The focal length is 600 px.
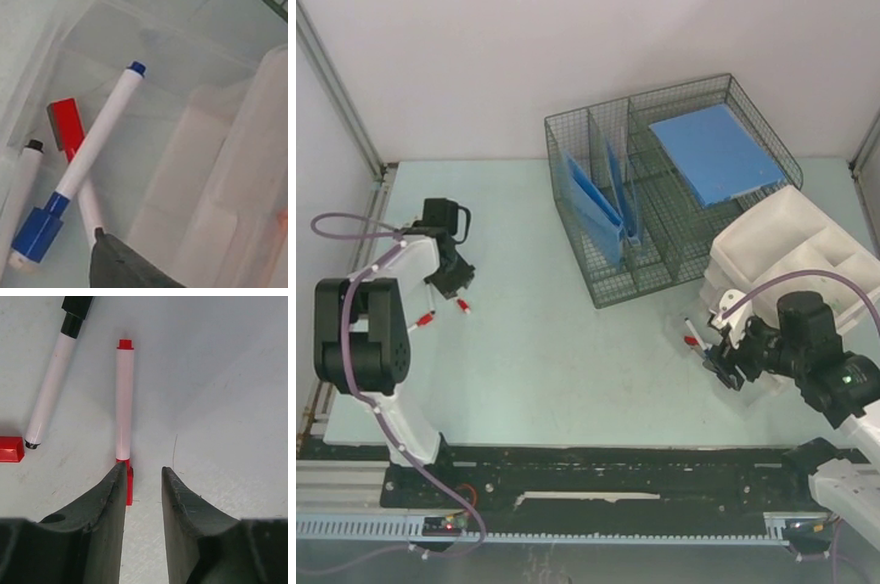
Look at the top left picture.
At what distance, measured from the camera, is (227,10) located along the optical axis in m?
0.353

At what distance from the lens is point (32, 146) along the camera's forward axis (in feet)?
0.933

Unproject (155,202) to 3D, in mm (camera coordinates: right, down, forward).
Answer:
(4, 30, 317)

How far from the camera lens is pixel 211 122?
0.335 m

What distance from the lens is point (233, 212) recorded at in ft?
0.823

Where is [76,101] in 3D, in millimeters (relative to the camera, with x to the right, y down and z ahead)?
(-35, -22, 311)

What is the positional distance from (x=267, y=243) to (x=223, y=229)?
0.017 meters

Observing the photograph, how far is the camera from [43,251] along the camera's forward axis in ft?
0.899

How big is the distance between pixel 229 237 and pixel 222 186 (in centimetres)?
2.0

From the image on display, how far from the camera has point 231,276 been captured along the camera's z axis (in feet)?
0.803

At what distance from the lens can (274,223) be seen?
0.250m

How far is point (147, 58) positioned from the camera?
33.0 cm

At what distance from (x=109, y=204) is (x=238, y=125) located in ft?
0.263

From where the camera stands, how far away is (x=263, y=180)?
0.257 m

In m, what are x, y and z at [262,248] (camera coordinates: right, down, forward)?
(0.043, 0.040, 0.246)
